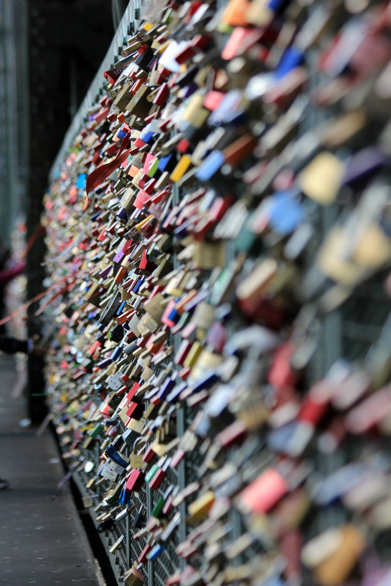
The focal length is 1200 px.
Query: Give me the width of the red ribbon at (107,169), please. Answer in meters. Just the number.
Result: 0.046
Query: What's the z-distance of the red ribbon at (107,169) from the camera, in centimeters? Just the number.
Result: 420.9
